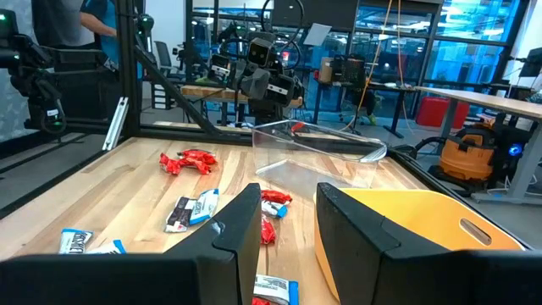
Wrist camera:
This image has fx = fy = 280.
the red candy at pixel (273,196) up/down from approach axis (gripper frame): down by 18 centimeters
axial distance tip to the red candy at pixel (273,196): 31 centimeters
